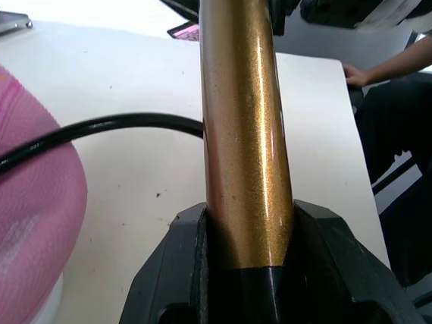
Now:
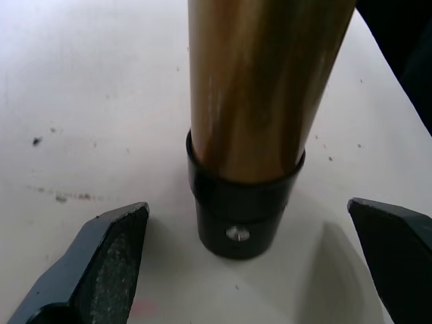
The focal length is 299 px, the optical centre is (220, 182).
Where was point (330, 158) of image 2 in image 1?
hidden
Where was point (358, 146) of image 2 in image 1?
hidden
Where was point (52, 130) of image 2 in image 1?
[161, 190]
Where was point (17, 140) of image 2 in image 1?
[143, 193]
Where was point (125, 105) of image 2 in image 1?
[200, 180]
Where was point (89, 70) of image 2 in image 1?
[182, 157]
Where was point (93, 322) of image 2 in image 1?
on the gripper
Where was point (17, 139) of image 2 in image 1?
[143, 192]
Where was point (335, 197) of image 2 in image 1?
hidden
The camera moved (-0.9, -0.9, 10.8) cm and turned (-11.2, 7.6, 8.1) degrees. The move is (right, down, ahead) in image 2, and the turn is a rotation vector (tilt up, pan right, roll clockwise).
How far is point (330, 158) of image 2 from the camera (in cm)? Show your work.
In image 1: hidden, so can't triangulate
Depth ≈ 13.3 cm
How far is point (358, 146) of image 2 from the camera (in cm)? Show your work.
In image 1: hidden, so can't triangulate
Depth ≈ 14.1 cm
